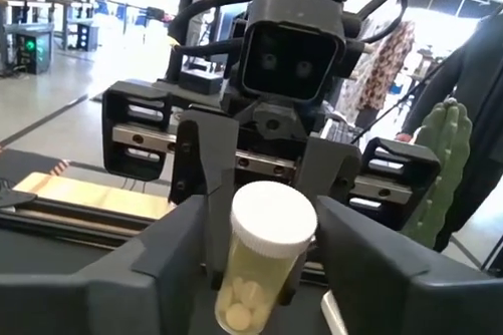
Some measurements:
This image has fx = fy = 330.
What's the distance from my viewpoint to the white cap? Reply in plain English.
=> 9.9 centimetres.
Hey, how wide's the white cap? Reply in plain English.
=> My estimate is 2.6 centimetres.
